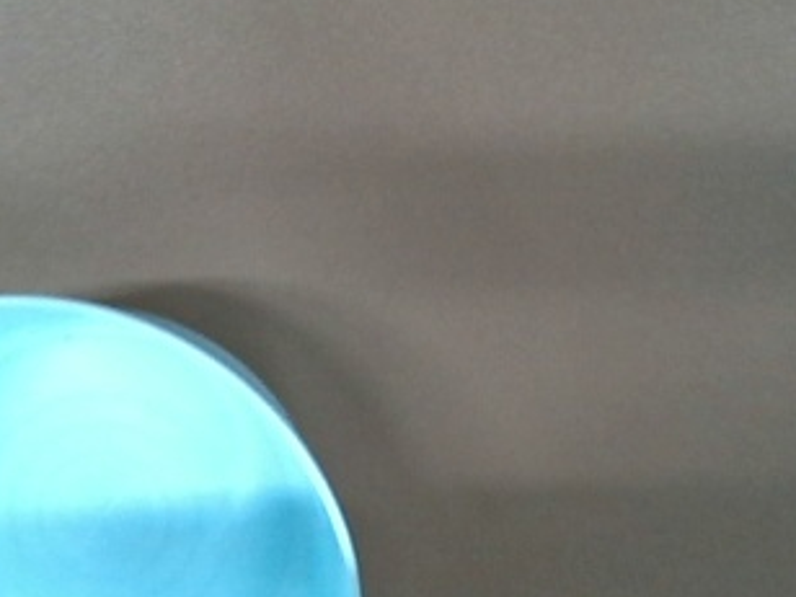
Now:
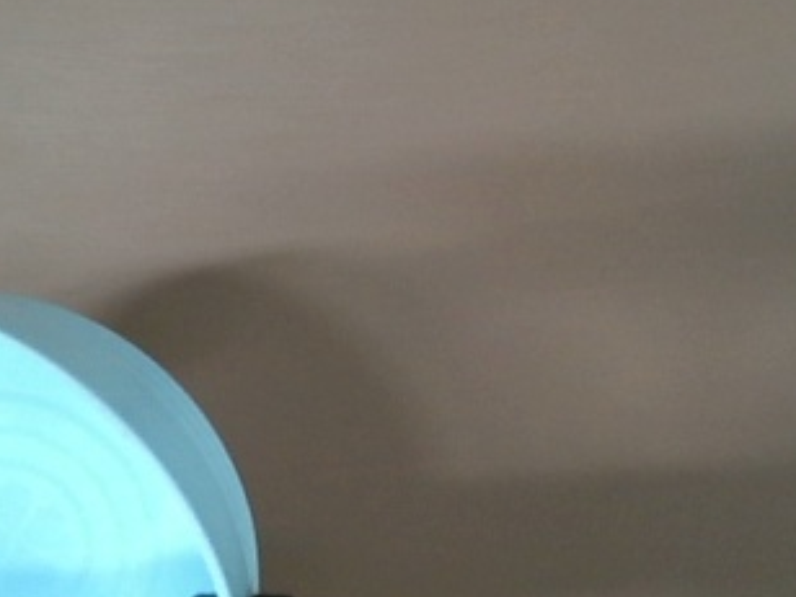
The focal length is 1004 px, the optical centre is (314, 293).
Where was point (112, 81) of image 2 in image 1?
out of view
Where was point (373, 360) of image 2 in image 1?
out of view
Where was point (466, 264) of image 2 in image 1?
out of view
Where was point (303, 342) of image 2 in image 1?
out of view
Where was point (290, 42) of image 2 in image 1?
out of view
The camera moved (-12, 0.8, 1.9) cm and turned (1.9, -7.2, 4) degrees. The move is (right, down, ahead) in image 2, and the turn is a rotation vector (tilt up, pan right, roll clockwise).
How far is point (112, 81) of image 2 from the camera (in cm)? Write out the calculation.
Match in image 1: out of view, so can't triangulate
Estimated depth ≈ 22.2 cm
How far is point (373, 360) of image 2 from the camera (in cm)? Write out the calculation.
Match in image 1: out of view, so can't triangulate
Estimated depth ≈ 22.0 cm
